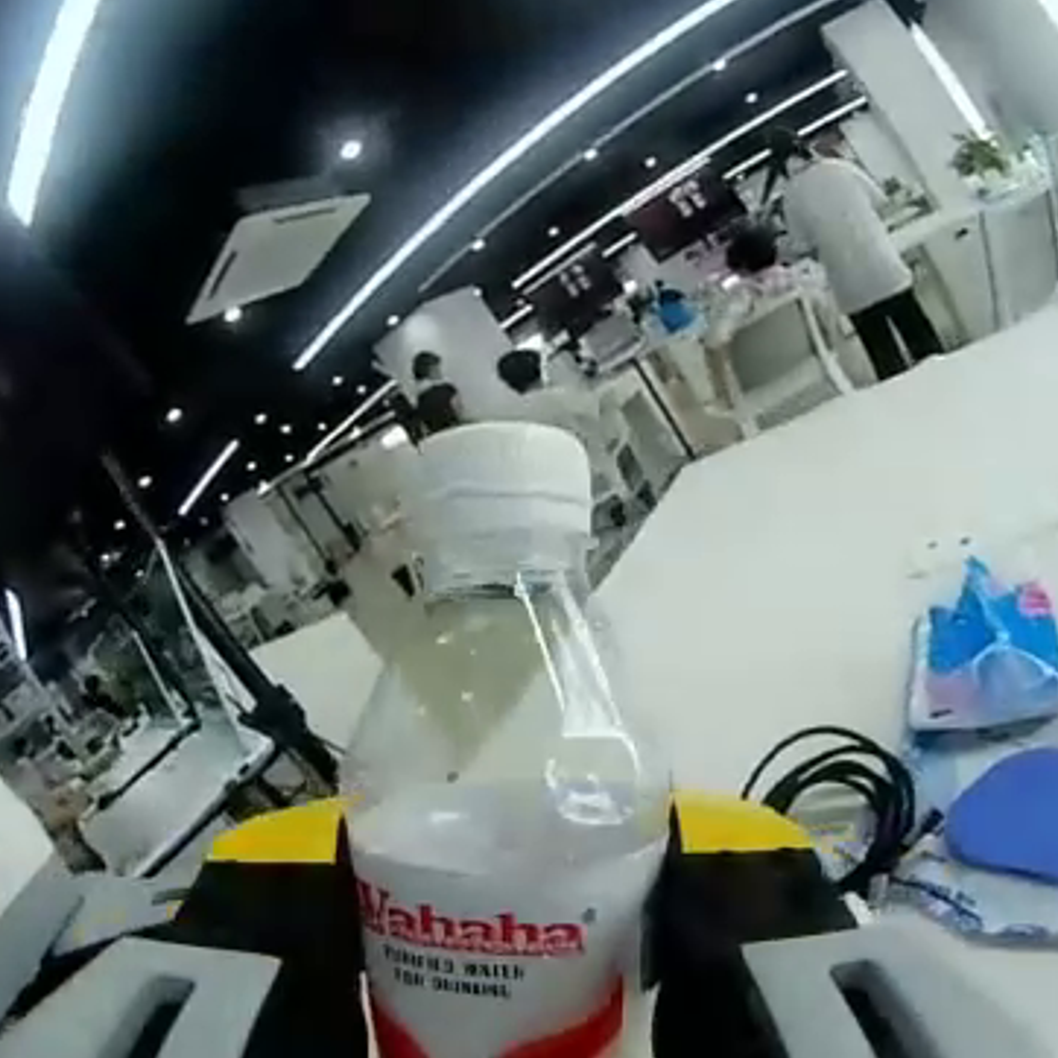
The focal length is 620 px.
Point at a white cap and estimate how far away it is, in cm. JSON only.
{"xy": [498, 489], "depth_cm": 9.7}
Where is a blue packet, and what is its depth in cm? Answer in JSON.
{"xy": [992, 667], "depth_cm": 24.9}
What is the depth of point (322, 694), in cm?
197.7
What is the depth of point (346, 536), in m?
6.099
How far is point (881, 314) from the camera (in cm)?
223.5
